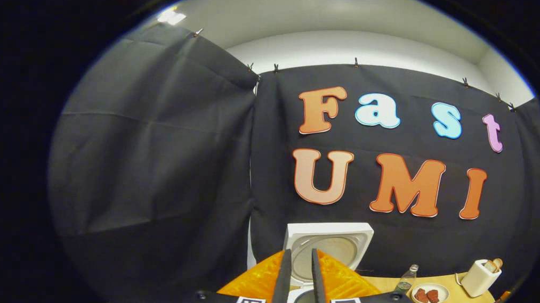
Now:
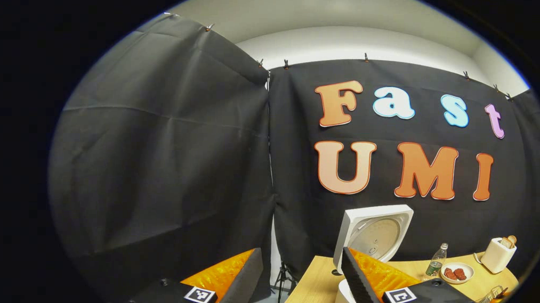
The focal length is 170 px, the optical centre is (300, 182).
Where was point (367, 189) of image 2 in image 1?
[341, 201]
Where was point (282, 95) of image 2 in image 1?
[269, 99]
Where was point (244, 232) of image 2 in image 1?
[217, 233]
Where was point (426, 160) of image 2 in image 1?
[408, 173]
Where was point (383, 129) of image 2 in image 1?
[363, 138]
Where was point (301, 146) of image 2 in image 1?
[282, 152]
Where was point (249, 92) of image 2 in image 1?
[234, 97]
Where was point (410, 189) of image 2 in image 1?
[387, 204]
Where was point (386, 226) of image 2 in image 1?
[338, 244]
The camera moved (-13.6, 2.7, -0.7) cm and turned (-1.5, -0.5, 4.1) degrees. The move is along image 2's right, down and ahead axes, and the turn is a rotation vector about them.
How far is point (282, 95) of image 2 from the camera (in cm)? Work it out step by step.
In image 1: (269, 99)
Lens distortion: too large to triangulate
Depth by eye ≈ 103.4 cm
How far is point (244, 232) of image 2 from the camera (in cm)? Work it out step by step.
In image 1: (217, 233)
Lens distortion: too large to triangulate
Depth by eye ≈ 81.1 cm
